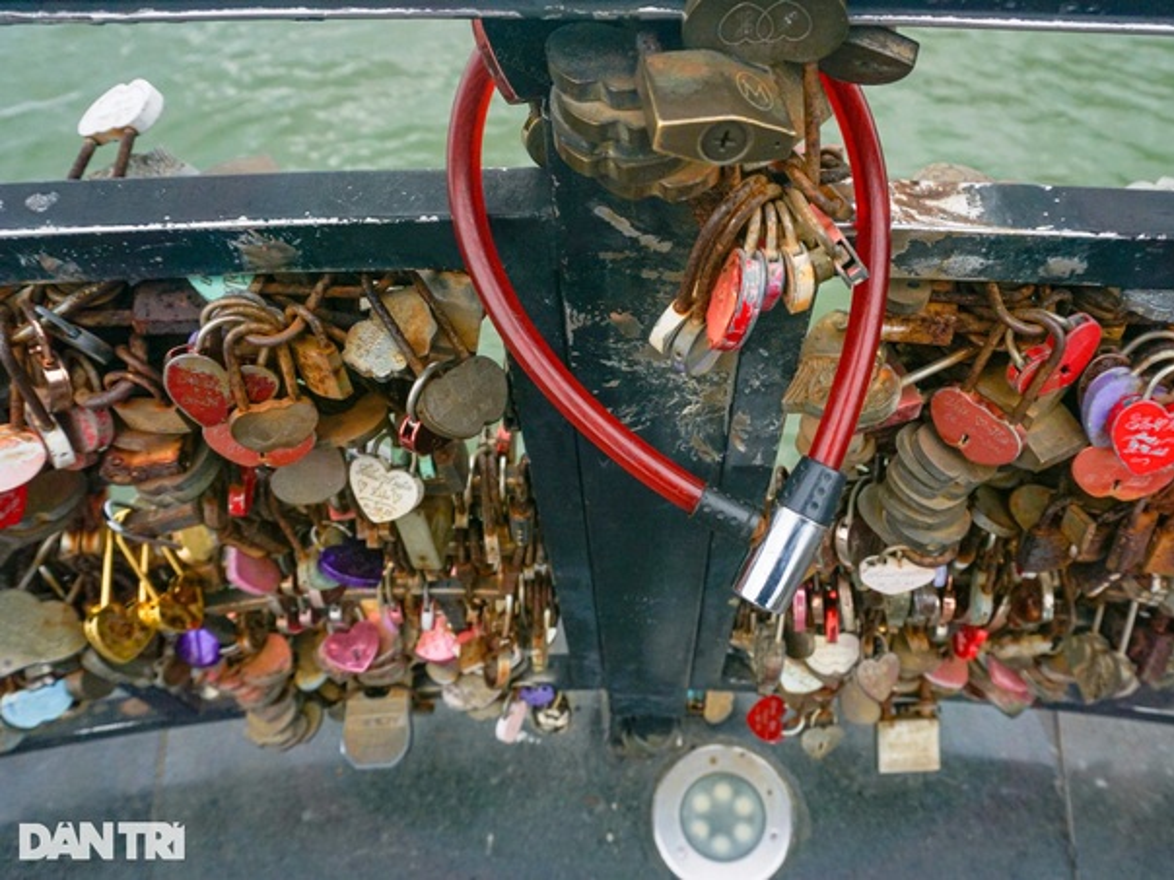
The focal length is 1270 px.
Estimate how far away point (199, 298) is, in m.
0.736
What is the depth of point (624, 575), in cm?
98.8
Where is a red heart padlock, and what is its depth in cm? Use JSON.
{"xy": [247, 455], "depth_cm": 78.6}
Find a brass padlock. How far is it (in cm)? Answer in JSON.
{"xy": [716, 107], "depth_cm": 51.2}
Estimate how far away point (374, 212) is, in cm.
67.6
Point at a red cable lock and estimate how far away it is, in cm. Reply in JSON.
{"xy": [626, 443], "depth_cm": 63.9}
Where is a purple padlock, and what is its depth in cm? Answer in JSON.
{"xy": [1106, 403], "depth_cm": 75.9}
